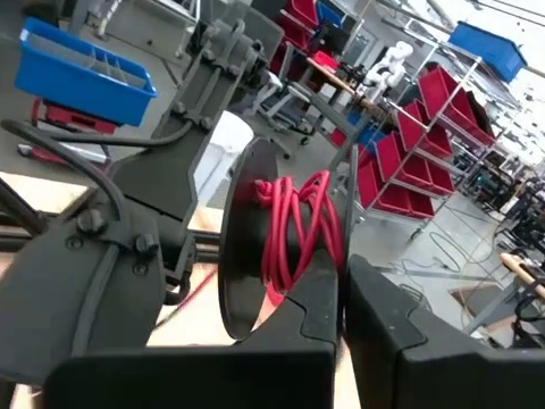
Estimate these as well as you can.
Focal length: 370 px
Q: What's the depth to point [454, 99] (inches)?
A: 117.3 in
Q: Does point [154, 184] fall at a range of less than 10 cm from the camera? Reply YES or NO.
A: NO
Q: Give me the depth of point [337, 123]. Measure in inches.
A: 139.3 in
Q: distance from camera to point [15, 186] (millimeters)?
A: 631 mm
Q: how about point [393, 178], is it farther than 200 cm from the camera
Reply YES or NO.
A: YES
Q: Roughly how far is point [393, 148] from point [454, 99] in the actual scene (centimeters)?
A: 64.7 cm
